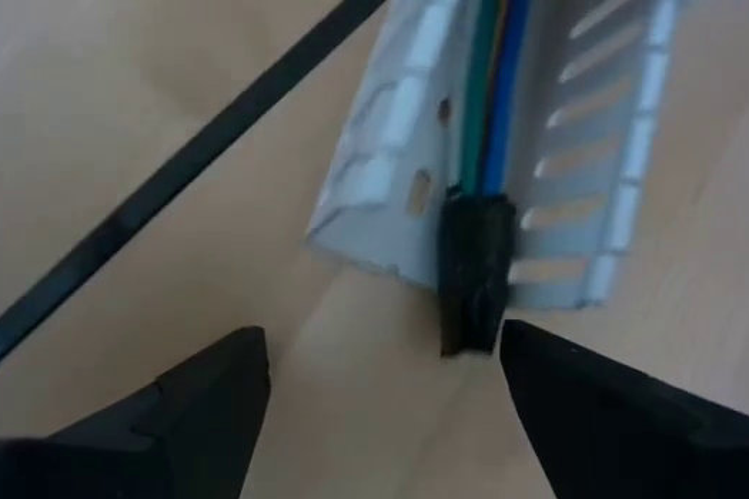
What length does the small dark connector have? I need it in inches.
~1.4in.
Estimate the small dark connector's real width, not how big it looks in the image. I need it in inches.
~0.6in.
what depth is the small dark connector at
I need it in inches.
~4.1in.
